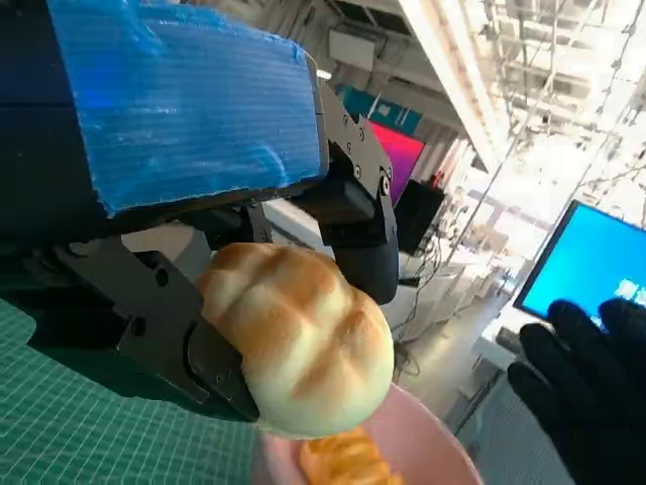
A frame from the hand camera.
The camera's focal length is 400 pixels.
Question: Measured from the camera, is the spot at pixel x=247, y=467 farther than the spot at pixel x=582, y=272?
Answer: No

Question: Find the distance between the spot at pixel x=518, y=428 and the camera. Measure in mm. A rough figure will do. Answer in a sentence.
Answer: The distance between the camera and the spot at pixel x=518, y=428 comes out to 926 millimetres.

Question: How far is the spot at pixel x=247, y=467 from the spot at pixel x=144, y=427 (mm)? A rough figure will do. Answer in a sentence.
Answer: The direct distance between the spot at pixel x=247, y=467 and the spot at pixel x=144, y=427 works out to 98 millimetres.

